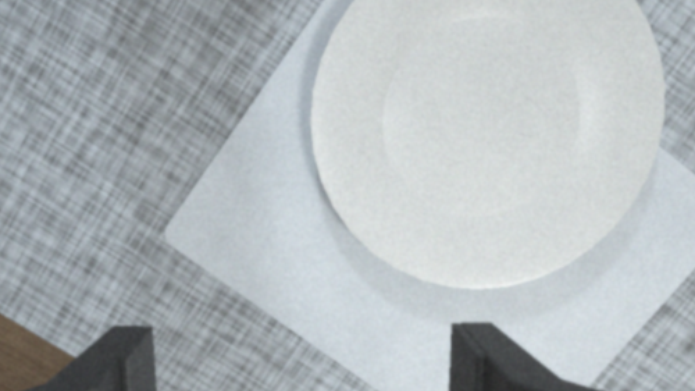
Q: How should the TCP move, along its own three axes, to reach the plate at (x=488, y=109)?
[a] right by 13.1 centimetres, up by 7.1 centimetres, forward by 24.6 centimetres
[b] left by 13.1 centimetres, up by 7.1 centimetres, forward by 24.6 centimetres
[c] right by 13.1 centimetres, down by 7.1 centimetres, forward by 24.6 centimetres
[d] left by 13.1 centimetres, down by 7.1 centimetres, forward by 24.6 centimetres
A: a
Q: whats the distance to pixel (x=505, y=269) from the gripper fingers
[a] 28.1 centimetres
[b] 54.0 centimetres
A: a
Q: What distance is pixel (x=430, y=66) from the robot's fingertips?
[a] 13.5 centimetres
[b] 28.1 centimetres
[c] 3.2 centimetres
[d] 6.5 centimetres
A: b
